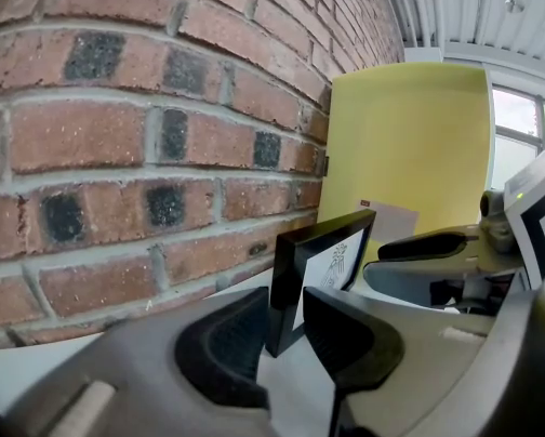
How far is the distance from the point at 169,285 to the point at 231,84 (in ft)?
0.67

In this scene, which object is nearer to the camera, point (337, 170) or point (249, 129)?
point (249, 129)

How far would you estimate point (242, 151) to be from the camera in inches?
6.41

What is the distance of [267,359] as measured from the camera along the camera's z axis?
115 mm

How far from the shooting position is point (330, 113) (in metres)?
0.24

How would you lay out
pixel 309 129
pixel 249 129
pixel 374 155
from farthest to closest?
pixel 309 129
pixel 374 155
pixel 249 129

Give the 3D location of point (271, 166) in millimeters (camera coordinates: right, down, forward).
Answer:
(-1, -65, 196)

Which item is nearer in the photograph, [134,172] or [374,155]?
[134,172]

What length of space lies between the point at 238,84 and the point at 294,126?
0.312 ft

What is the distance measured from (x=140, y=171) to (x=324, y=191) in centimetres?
25.8

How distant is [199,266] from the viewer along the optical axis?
0.540 ft

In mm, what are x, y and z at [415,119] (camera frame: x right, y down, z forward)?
(181, -125, 142)

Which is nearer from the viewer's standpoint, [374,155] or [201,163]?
[201,163]

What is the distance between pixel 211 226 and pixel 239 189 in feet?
0.16

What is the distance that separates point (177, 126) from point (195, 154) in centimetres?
2.8

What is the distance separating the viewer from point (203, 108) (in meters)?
0.12

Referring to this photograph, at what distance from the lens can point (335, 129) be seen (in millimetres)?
235

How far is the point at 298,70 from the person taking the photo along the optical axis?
0.575 feet

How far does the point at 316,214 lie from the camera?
299 millimetres

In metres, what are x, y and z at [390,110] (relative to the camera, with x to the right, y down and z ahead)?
(0.159, -0.146, 0.163)

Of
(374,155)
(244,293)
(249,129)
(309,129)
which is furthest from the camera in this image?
(309,129)

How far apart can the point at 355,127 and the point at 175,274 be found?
300mm

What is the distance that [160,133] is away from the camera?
0.350ft
